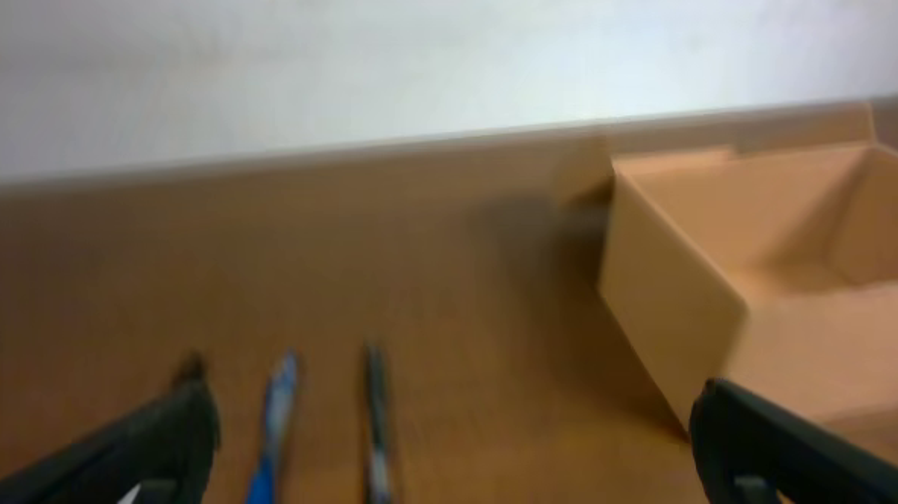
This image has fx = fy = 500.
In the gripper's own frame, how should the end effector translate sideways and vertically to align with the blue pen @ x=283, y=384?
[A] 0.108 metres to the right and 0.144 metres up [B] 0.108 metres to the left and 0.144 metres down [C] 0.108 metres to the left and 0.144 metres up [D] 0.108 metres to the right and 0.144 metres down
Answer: B
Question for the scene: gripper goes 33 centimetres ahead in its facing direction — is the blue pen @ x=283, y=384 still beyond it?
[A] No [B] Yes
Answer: A
